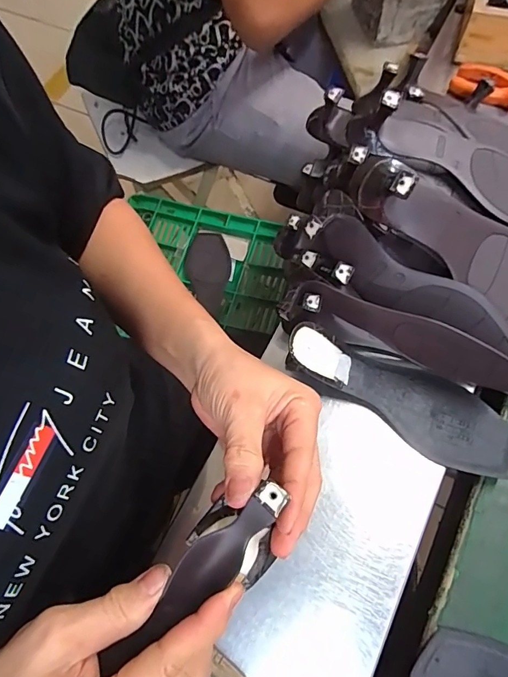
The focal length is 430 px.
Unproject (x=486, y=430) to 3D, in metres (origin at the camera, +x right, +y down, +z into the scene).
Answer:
(0.213, 0.088, 0.397)

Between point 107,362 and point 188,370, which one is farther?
point 188,370

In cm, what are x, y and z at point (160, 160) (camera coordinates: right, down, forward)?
(-18.5, -33.9, 88.3)

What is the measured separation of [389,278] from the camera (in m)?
0.411

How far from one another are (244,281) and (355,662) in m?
0.574

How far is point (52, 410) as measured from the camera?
0.749ft

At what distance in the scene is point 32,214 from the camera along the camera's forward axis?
239 millimetres

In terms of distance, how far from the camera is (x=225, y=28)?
721 mm

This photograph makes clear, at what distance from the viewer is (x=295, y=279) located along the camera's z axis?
16.67 inches

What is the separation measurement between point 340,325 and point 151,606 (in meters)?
0.307

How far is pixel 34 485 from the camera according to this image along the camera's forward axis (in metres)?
0.221

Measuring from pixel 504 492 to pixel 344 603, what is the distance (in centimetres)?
18.1

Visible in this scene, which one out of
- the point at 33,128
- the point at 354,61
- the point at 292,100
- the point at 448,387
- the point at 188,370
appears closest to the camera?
the point at 33,128

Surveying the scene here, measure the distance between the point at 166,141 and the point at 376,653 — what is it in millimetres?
869

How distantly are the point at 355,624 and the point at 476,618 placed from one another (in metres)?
0.105

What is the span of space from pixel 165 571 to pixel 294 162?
0.673 metres

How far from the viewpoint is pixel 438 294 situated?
39.9 centimetres

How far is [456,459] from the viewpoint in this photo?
1.265ft

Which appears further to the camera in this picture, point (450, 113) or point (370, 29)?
point (370, 29)

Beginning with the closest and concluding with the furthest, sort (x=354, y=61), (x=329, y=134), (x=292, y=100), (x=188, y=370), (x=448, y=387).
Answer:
(x=188, y=370), (x=448, y=387), (x=329, y=134), (x=292, y=100), (x=354, y=61)

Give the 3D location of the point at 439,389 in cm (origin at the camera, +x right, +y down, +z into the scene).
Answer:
(17.6, 5.2, 41.4)

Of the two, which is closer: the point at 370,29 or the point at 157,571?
the point at 157,571

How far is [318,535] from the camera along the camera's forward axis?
36.1 cm
